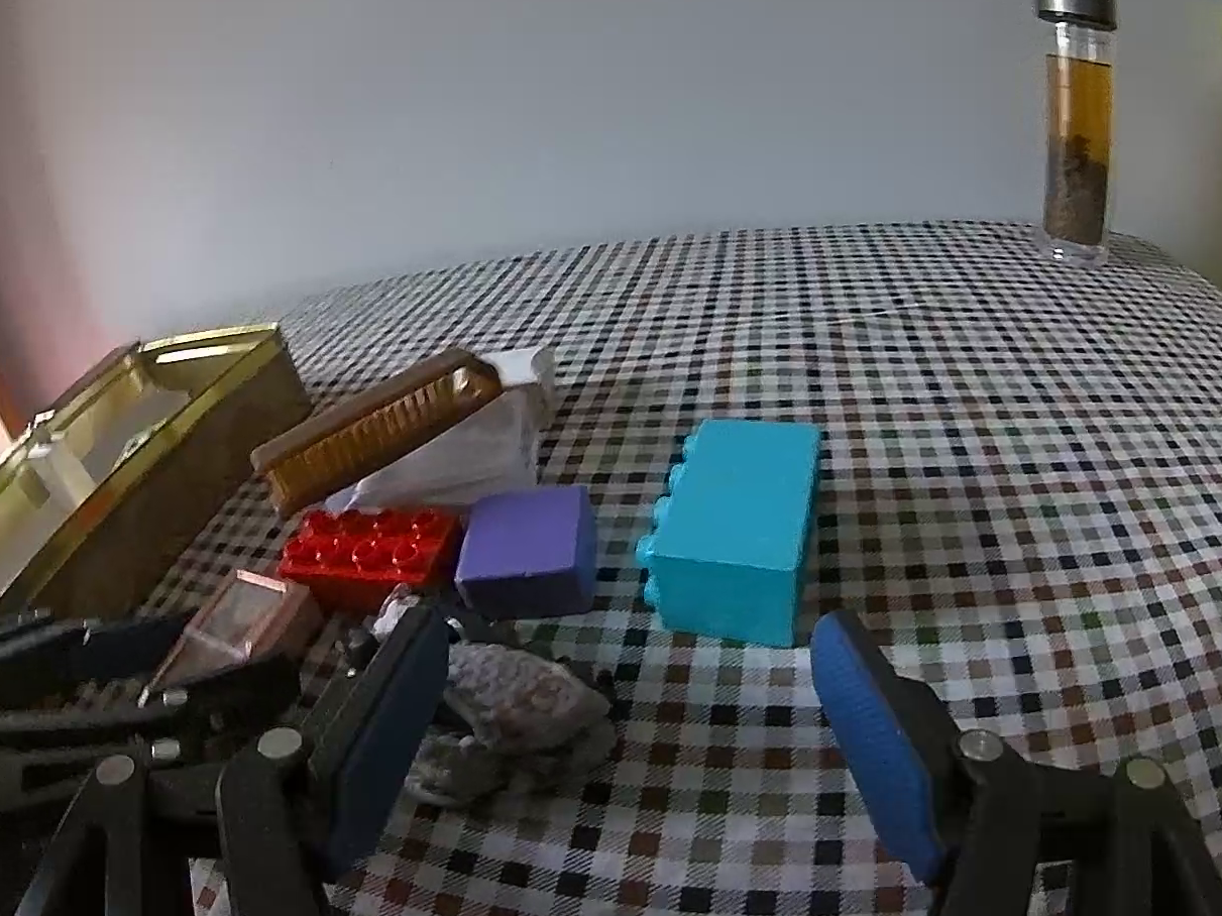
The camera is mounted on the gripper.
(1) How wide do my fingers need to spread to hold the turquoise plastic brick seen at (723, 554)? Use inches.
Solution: About 1.6in
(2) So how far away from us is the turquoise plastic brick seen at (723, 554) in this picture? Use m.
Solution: About 0.148m
